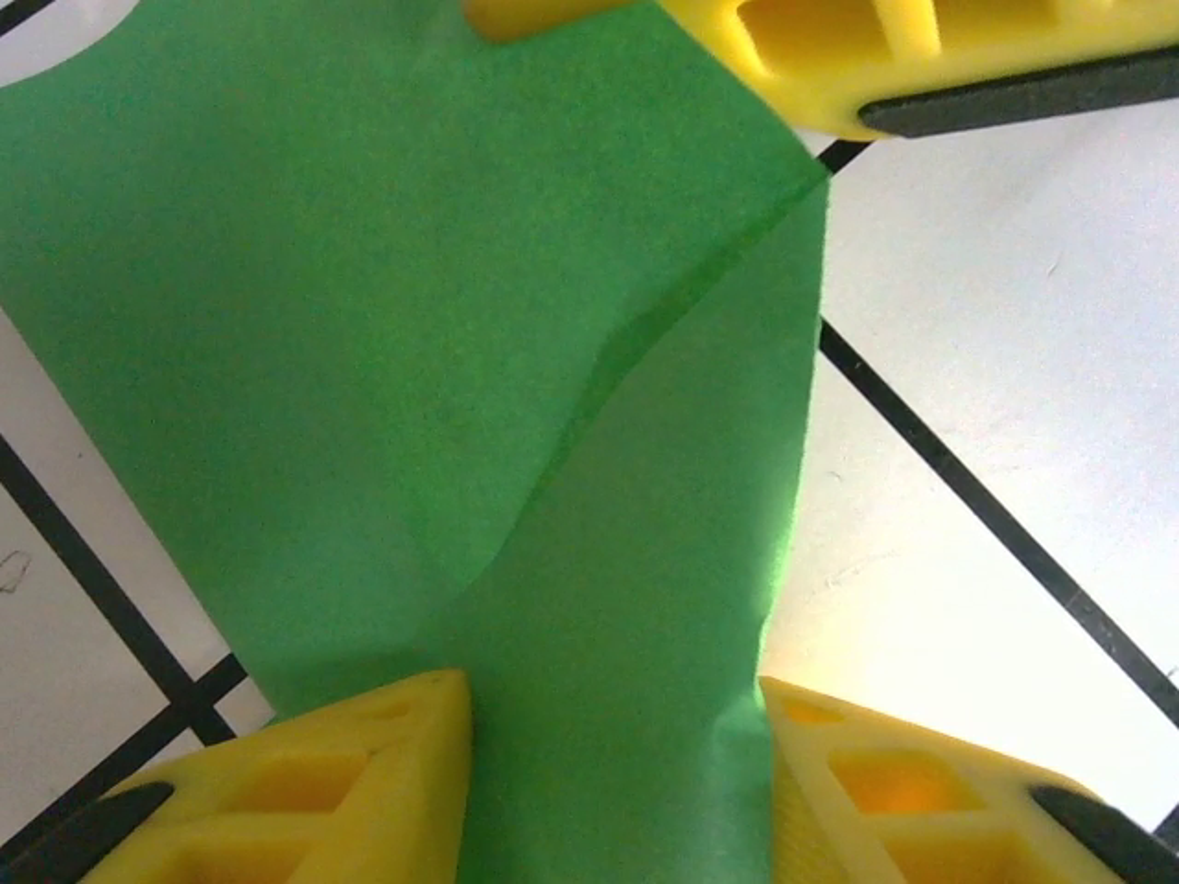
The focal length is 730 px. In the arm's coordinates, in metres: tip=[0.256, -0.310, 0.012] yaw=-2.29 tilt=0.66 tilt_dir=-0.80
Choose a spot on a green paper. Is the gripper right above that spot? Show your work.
Green paper: at (424, 321)
Going straight down, the gripper lands at: (597, 711)
Error right in the picture: about -0.022 m
Error up in the picture: about 0.050 m
Picture right, in the arm's axes = (cos(yaw), sin(yaw)) = (cos(-2.29), sin(-2.29)) = (-0.659, -0.752)
Picture up, in the arm's axes = (-sin(yaw), cos(yaw)) = (0.752, -0.659)
Move = error right * picture right + error up * picture up = -0.022 * (-0.659, -0.752) + 0.050 * (0.752, -0.659) = (0.052, -0.016) m
New position = tip + move = (0.256, -0.310) + (0.052, -0.016) = (0.308, -0.326) m
Distance to move = sqrt(0.052^2 + (-0.016)^2) = 0.054 m
Lined up (within 0.02 m)? 0.054 >= 0.02, so no
